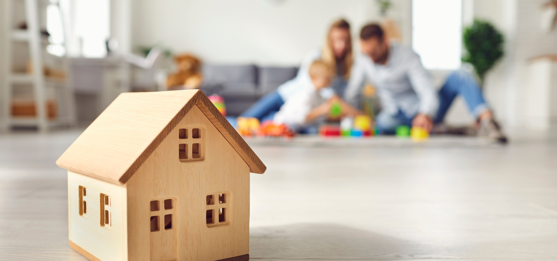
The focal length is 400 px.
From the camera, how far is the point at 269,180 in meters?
1.12

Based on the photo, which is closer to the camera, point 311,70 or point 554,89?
point 311,70

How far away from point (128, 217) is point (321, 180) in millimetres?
798

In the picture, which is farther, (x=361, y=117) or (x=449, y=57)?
(x=449, y=57)

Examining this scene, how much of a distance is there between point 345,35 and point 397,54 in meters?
0.51

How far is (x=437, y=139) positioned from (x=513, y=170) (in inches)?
54.1

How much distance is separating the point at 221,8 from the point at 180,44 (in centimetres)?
86

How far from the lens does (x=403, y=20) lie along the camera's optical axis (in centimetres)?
610

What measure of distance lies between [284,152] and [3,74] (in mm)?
2992

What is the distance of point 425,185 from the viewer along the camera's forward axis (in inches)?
41.6

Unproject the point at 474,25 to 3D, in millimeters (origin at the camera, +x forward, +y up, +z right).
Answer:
(6090, 1575, 2955)

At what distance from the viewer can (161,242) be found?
1.31 feet

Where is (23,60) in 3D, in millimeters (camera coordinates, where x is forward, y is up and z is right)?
(3555, 613, -2240)

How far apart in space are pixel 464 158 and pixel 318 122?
1617 millimetres

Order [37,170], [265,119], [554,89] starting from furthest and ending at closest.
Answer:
[554,89]
[265,119]
[37,170]

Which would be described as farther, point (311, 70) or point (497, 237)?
point (311, 70)

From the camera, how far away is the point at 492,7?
21.5 ft

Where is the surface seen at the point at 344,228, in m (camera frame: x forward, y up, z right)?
(0.62, -0.15, 0.10)

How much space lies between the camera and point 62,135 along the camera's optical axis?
9.72 ft

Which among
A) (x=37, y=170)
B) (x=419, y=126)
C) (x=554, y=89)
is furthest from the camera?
(x=554, y=89)

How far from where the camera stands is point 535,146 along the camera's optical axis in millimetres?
2391

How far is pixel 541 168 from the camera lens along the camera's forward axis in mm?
1413

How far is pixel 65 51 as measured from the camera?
12.7 feet
